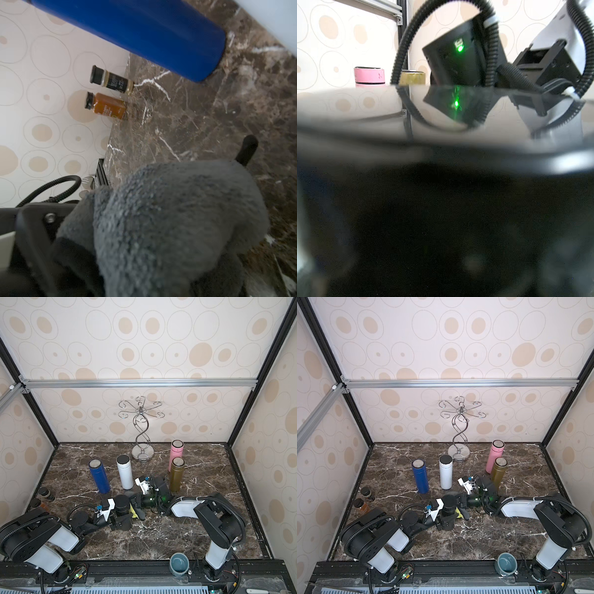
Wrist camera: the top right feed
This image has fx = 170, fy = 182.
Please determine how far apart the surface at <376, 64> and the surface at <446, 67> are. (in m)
0.670 meters.
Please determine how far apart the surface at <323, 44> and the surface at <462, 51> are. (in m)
0.583 meters.
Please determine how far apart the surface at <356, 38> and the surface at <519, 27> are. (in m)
0.571 meters.
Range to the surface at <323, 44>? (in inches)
20.0 inches.
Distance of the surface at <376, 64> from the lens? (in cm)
69.0 centimeters.
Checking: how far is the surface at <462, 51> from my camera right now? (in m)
0.139 meters.
